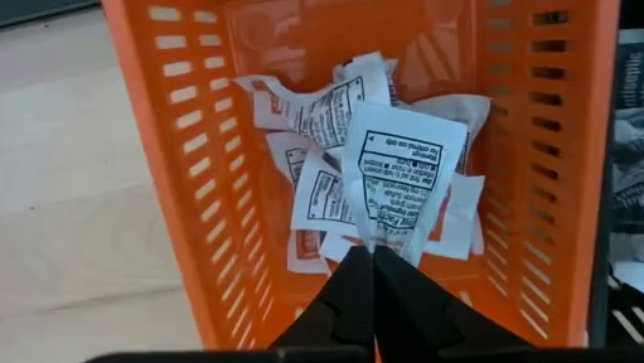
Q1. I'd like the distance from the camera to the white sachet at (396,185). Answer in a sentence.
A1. It's 125 mm away.

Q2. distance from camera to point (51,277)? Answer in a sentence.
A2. That's 181 mm.

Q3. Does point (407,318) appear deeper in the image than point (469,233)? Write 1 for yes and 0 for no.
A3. 0

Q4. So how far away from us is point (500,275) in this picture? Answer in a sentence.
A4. The camera is 154 mm from point (500,275).

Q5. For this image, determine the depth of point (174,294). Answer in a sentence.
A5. I'd say 182 mm.

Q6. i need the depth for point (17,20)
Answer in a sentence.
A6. It's 133 mm away.

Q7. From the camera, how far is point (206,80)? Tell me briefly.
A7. Maybe 126 mm.

